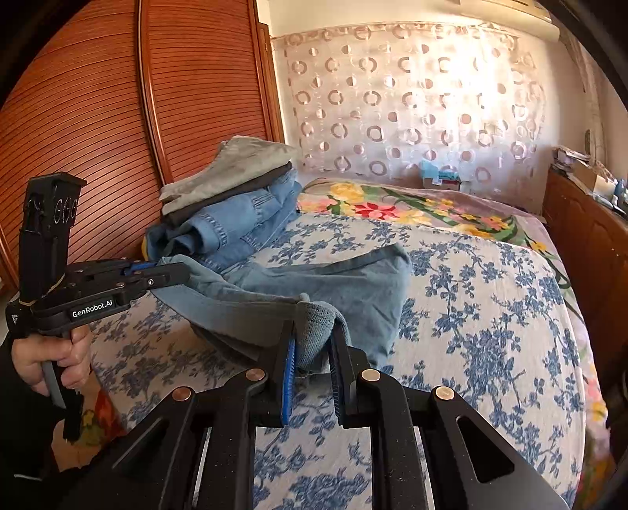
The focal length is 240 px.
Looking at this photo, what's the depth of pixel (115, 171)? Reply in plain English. Its depth is about 58.9 cm.
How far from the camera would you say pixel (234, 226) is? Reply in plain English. Its depth is about 30.4 cm.
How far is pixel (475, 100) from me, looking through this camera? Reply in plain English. 121.5 cm.
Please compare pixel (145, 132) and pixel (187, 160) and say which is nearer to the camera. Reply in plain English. That would be pixel (145, 132).
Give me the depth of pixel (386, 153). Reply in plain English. 186.2 cm from the camera.
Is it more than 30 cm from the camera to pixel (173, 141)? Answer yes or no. yes
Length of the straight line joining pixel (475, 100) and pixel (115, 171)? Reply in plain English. ~227.2 cm
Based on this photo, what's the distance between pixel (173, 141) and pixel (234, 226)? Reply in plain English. 76.4 cm or so.
